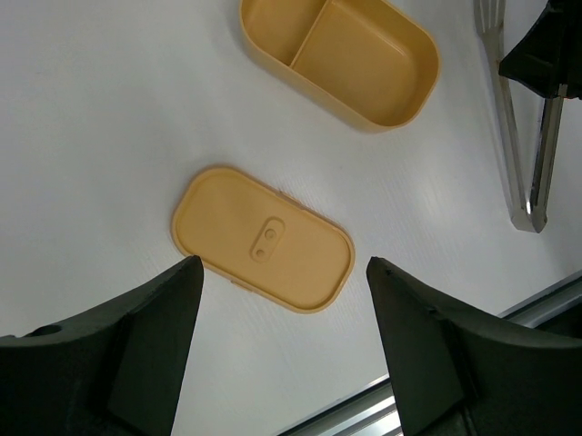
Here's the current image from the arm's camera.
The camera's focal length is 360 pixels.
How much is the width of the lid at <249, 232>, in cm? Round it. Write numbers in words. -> Ten centimetres.
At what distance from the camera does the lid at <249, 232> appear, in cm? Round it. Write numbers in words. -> Thirty-five centimetres.
